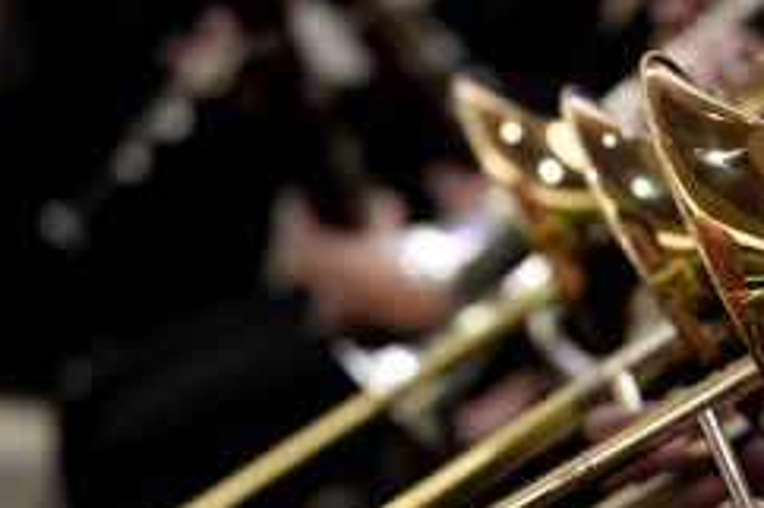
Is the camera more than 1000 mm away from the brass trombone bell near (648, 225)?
Yep.
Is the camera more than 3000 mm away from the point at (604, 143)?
Nope.
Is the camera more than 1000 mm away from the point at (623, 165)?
Yep.
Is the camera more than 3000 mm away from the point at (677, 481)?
Nope.
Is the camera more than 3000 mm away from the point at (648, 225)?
Nope.
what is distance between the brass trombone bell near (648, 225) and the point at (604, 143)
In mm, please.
~66 mm.
